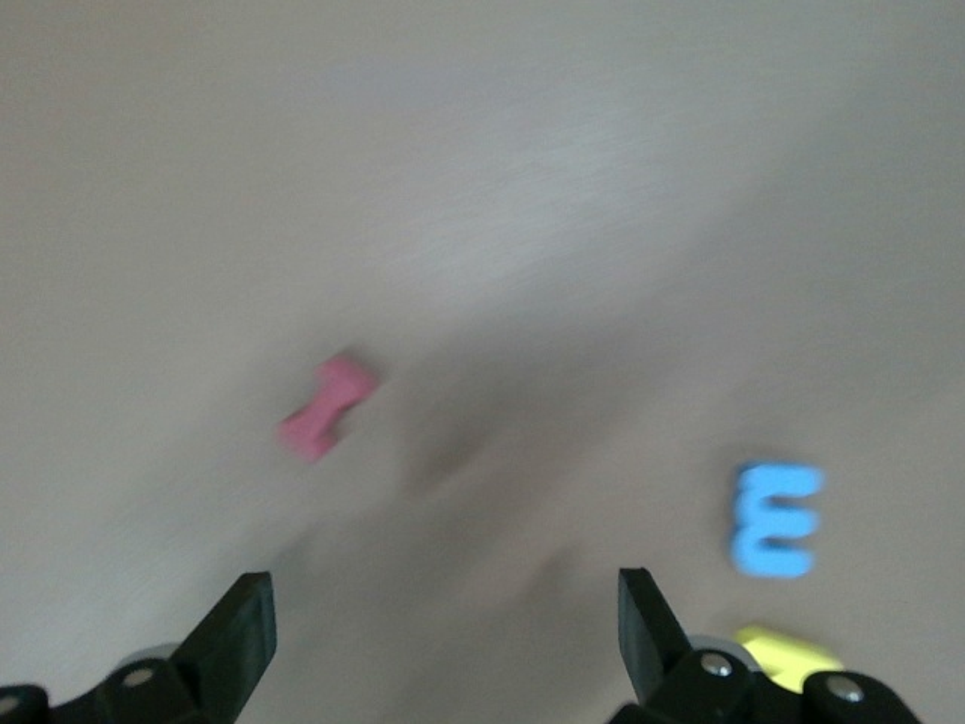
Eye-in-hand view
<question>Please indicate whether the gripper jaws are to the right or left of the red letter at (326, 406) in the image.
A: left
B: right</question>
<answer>B</answer>
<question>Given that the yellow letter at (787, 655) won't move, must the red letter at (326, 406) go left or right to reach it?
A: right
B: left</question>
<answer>A</answer>
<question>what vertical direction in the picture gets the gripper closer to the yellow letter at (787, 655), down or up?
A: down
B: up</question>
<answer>A</answer>
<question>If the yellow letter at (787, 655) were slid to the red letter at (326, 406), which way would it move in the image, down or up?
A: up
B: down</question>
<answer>A</answer>
